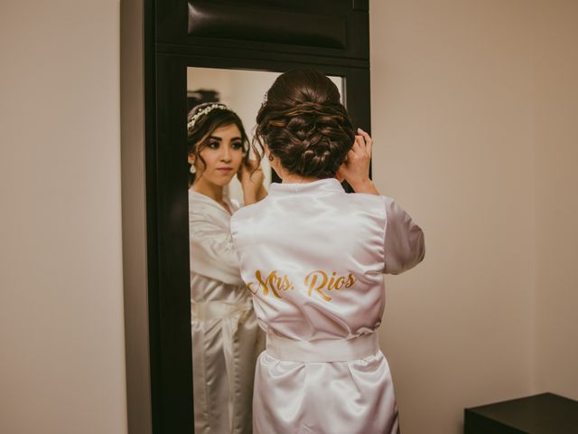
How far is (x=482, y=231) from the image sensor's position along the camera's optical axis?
7.39 feet

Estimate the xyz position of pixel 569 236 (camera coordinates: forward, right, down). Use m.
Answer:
(2.19, 1.09, 0.08)

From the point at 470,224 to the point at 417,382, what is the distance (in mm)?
652

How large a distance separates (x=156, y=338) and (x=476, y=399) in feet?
4.98

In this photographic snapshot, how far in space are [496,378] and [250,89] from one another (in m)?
1.65

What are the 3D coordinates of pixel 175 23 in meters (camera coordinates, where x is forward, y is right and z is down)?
(1.26, -0.25, -0.43)

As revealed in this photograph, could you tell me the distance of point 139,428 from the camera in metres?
1.49

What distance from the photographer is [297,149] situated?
1149 millimetres

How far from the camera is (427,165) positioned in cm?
215

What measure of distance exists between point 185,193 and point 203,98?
222 millimetres

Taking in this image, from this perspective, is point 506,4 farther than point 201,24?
Yes

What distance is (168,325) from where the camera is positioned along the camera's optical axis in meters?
1.27

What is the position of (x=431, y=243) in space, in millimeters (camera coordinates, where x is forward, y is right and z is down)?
(2178, 551, 103)

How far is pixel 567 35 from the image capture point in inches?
85.9

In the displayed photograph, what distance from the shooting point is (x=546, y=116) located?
226 cm

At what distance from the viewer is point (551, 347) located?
89.9 inches

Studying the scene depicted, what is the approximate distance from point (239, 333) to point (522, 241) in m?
1.47

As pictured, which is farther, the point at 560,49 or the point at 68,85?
the point at 560,49

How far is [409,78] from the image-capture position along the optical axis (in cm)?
211

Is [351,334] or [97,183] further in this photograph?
[97,183]

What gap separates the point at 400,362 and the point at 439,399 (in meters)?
0.24

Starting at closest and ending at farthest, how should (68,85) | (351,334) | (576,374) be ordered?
(351,334) → (68,85) → (576,374)

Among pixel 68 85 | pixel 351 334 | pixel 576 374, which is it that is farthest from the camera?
pixel 576 374
